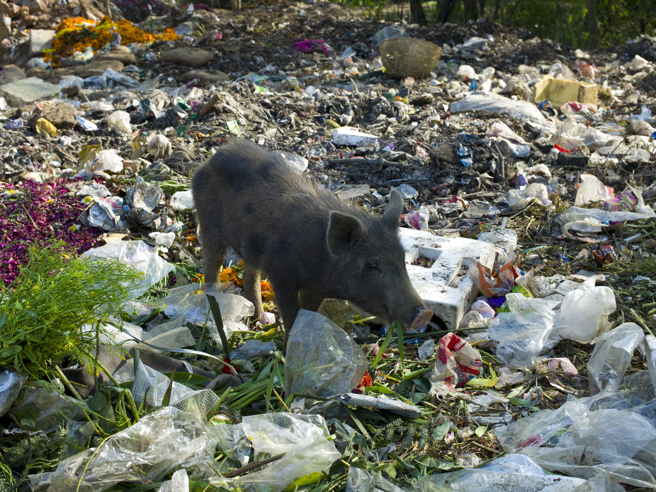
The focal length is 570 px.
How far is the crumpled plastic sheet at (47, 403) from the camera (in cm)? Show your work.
Opposite edges: (24, 387), (82, 420)
Actual size ≈ 31.6 cm
Apparent size = √((82 − 24)² + (420 − 387)²) = 67 px
Depth = focal length × actual size ÷ apparent size = 570 × 31.6 ÷ 67 = 268.8 cm
